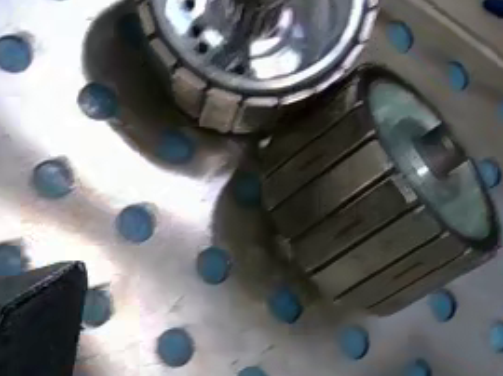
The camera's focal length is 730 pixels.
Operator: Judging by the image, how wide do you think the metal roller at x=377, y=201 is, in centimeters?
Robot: 3.1
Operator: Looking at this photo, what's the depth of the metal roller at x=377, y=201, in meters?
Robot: 0.107
